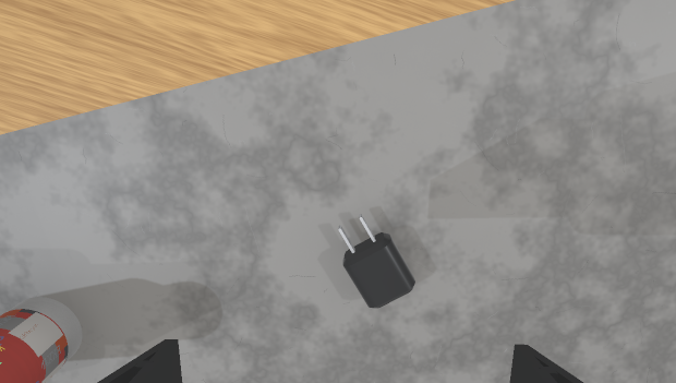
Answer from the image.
### Report the depth value at the charger at (x=377, y=268). Answer in centimetres. Round it. Spell it out.
Twenty-four centimetres

### From the viewpoint of this shot, is pixel (x=523, y=123) under 40 centimetres away? Write 1 for yes and 0 for no.
1

### Judging by depth only, is pixel (x=301, y=88) nearer to the viewer than pixel (x=92, y=360)? Write 1 for yes and 0 for no.
1

